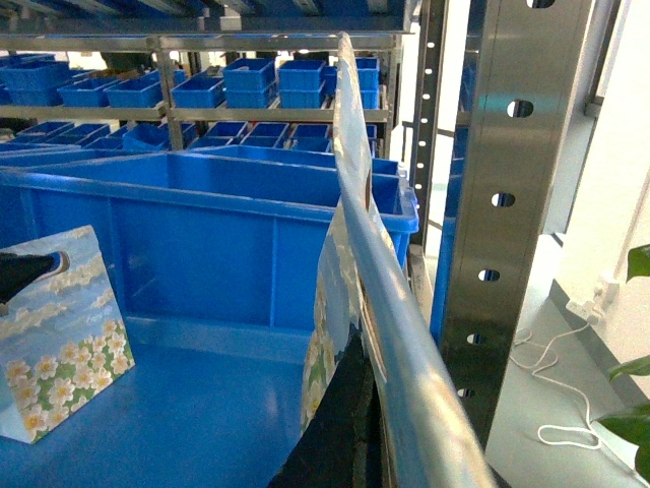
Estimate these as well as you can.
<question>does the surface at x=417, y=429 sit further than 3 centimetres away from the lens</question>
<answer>Yes</answer>
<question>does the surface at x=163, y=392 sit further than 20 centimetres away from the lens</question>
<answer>Yes</answer>
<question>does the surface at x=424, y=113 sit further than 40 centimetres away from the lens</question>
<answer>Yes</answer>
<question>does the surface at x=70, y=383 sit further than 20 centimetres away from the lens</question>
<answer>Yes</answer>
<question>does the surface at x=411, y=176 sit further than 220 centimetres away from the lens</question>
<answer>No</answer>
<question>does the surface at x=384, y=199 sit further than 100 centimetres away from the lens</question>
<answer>No</answer>
